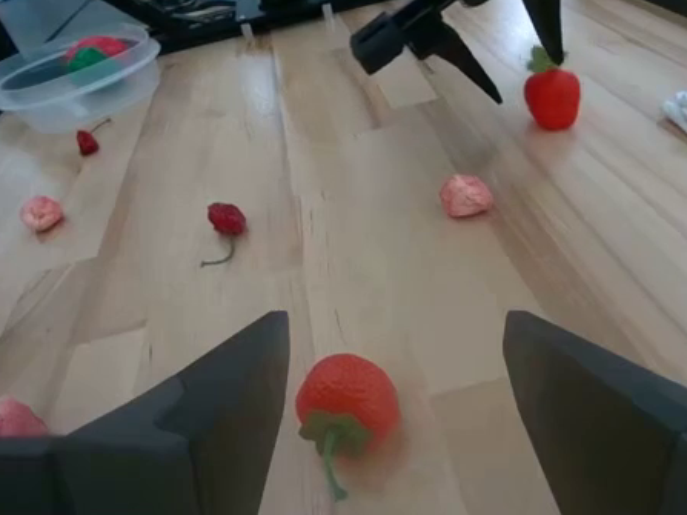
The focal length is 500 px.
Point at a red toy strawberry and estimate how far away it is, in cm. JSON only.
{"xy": [554, 83], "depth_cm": 33.5}
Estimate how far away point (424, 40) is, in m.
0.319
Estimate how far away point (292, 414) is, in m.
0.220
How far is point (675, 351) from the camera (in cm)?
20.9
